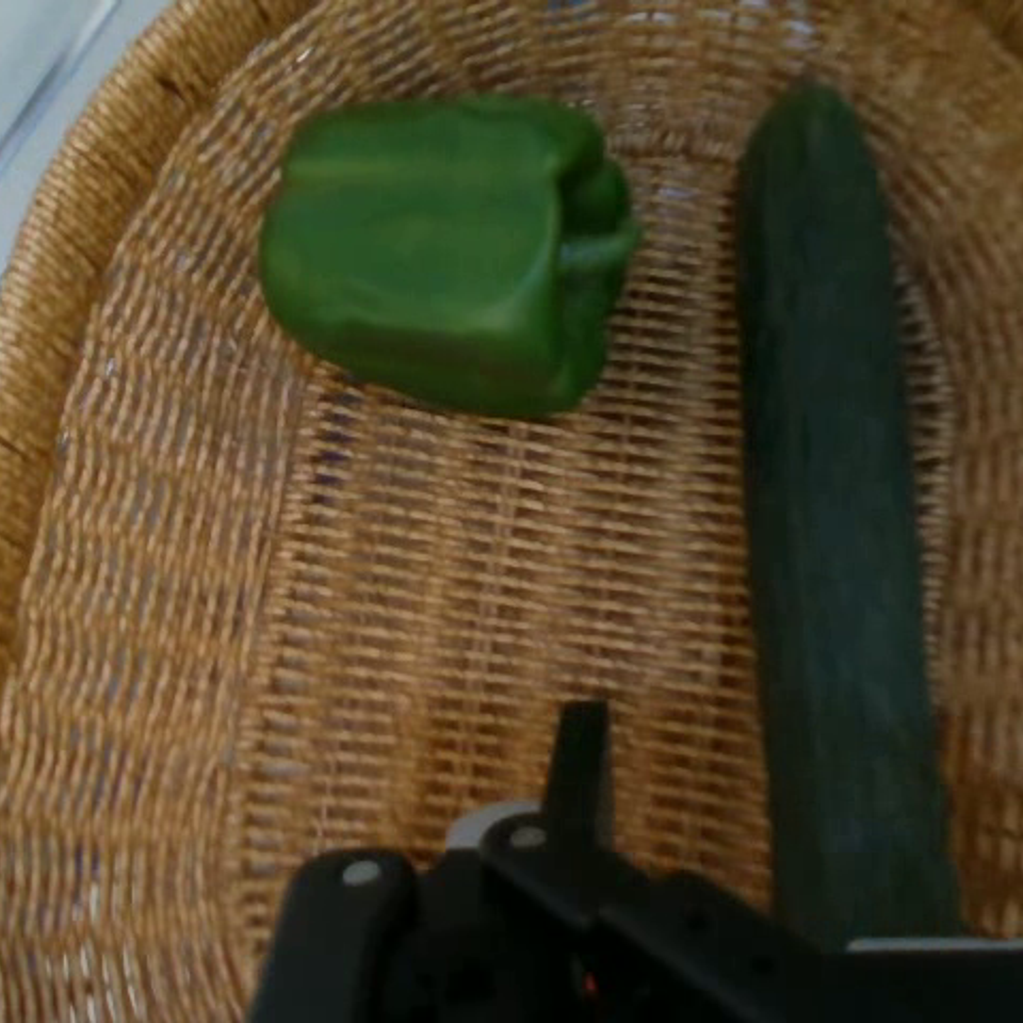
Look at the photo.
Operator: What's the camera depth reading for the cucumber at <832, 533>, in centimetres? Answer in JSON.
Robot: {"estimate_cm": 27.1}
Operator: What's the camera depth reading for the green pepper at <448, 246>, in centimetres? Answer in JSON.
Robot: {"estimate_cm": 28.9}
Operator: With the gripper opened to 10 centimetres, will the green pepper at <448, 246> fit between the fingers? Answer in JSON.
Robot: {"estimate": true}
